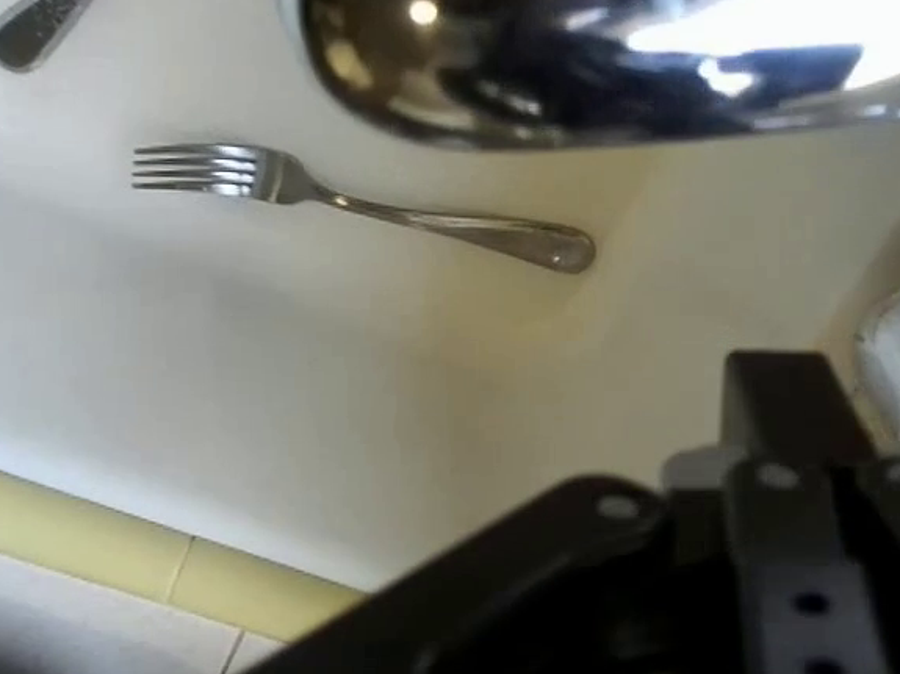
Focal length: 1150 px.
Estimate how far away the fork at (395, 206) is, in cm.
52.8
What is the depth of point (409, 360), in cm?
55.7
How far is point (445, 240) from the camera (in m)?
0.548
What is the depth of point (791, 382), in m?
0.155
